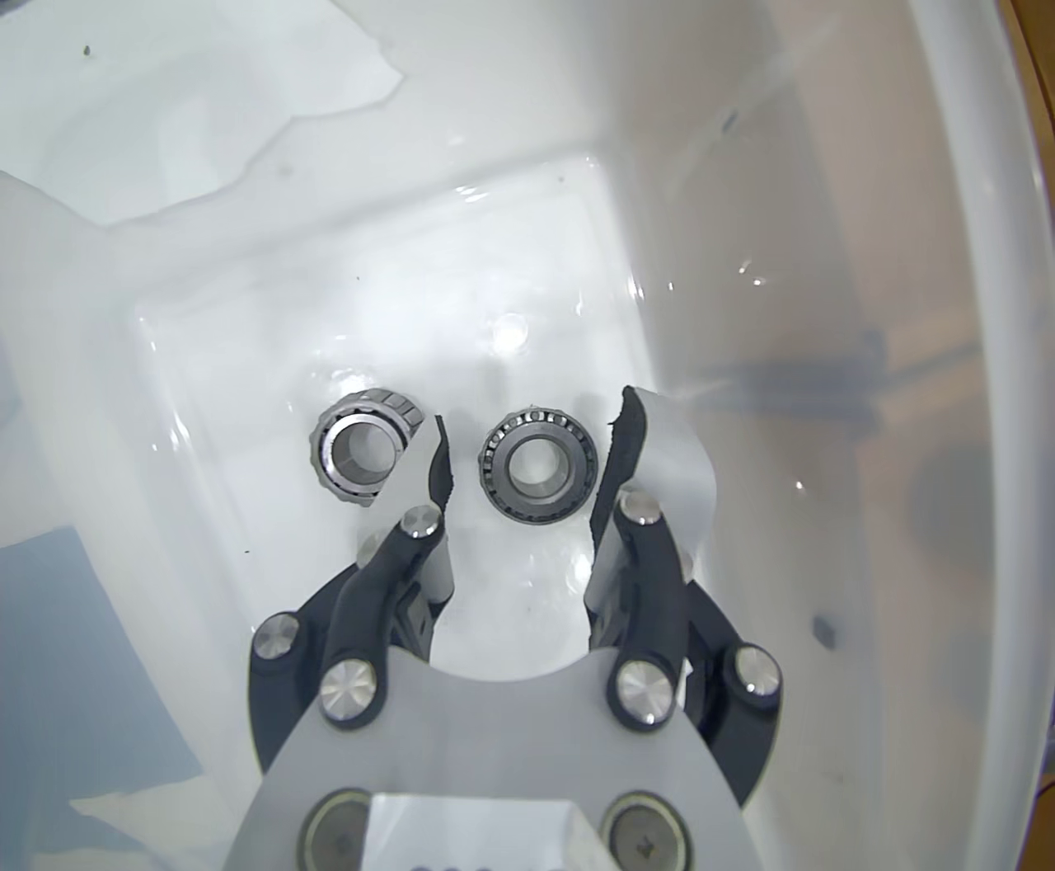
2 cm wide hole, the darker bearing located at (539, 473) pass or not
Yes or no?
no

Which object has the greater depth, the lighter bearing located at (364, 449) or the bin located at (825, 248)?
Looks like the lighter bearing.

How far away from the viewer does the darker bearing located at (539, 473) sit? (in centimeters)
Around 13.2 cm.

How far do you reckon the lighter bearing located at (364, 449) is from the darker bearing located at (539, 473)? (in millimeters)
I get 59 mm.

